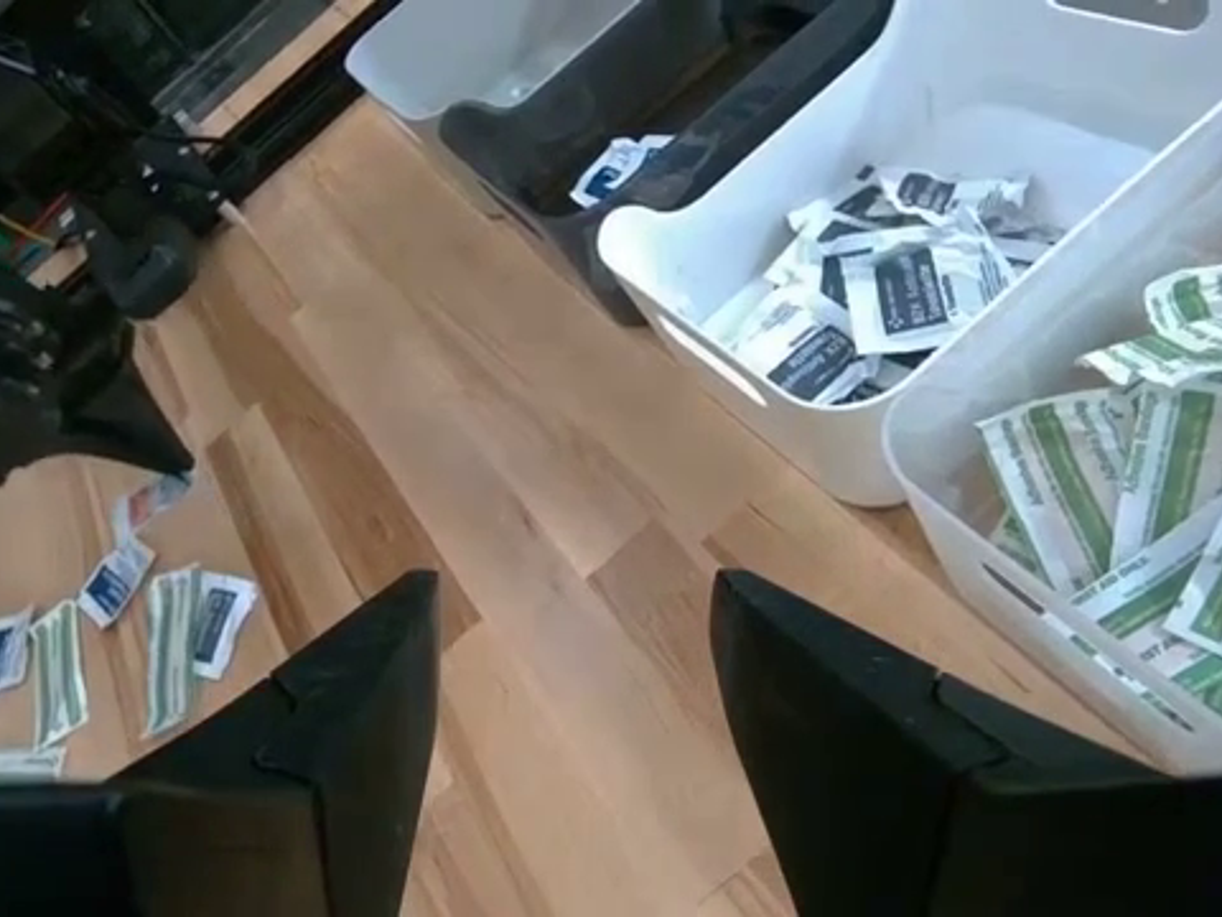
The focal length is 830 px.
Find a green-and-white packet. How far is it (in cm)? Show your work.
Position in the image: (1057, 454)
Endpoints: (1045, 402), (1093, 578)
Size in the image = √((1093 - 1045)² + (578 - 402)²) = 182 px
Real size ≈ 5.2 cm
Distance from the camera = focal length · real size / size in the image = 830 · 5.2 / 182 = 23.7 cm
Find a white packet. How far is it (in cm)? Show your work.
Position in the image: (123, 569)
Endpoints: (90, 618), (140, 544)
Size in the image = √((140 - 90)² + (618 - 544)²) = 89 px
Real size ≈ 4.9 cm
Distance from the camera = focal length · real size / size in the image = 830 · 4.9 / 89 = 45.7 cm
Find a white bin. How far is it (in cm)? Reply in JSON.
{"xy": [1006, 87], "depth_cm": 33.8}
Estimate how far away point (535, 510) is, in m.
0.364
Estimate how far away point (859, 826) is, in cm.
7.0
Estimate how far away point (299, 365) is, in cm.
50.4
